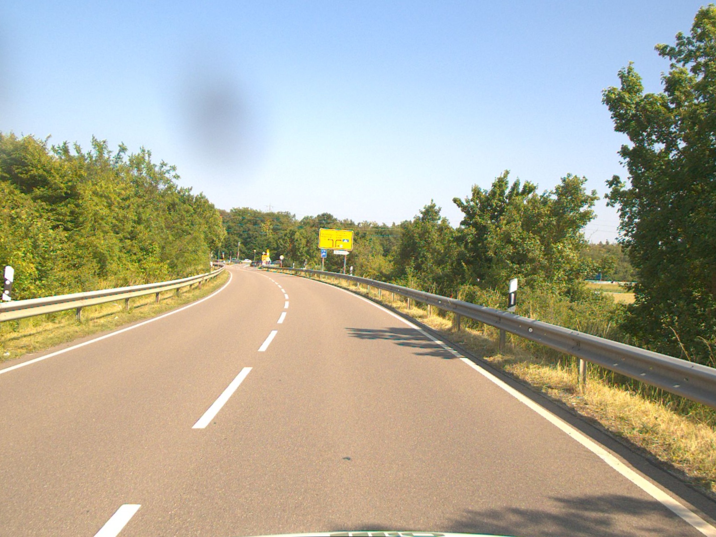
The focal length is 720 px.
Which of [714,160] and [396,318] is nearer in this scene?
[714,160]

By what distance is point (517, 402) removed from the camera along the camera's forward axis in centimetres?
806

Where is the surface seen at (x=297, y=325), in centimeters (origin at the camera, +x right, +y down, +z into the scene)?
(-148, 132, 1762)

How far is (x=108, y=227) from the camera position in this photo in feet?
107

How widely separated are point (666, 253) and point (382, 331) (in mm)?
6268

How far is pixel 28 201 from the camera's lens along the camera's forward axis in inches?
870

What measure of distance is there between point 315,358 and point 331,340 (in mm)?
2764

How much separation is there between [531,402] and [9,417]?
18.0ft

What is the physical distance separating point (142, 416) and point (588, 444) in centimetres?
421

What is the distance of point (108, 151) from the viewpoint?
38.1 meters

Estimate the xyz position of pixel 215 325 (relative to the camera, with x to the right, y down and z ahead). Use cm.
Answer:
(-343, 130, 1732)

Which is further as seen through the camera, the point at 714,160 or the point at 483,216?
the point at 483,216

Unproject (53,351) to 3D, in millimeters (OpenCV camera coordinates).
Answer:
(-5092, 1320, 12025)

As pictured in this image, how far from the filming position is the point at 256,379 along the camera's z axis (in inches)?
374

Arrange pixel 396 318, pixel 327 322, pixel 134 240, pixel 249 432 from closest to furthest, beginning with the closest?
pixel 249 432 < pixel 327 322 < pixel 396 318 < pixel 134 240

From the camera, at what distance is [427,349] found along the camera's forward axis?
12.9 metres

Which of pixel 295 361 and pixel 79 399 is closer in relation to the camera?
pixel 79 399

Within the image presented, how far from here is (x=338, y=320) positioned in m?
19.3

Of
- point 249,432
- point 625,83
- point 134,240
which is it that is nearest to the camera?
point 249,432

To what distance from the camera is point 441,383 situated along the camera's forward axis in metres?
9.33

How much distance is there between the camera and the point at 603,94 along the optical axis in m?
13.1

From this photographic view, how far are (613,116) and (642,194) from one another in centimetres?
158

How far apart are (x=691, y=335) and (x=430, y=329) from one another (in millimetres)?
6862
